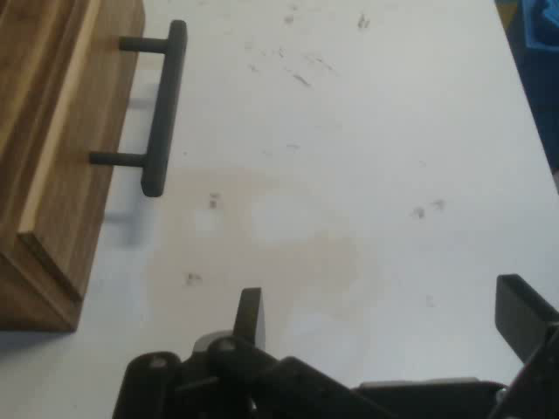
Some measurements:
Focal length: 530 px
Looking through the camera, pixel (x=341, y=59) is about 0.554 m away.
Looking at the box at pixel (x=52, y=175) and the handle at pixel (x=164, y=109), the one further back is the handle.
Pixel (x=248, y=360) appears at a camera distance of 0.120 m.
The image puts pixel (x=153, y=226) at a depth of 0.444 m.
